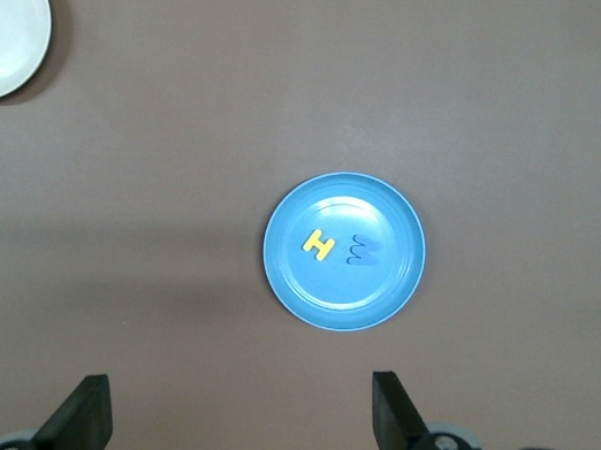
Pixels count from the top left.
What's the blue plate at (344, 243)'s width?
19.7 centimetres.
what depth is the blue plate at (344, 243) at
56.3 centimetres.
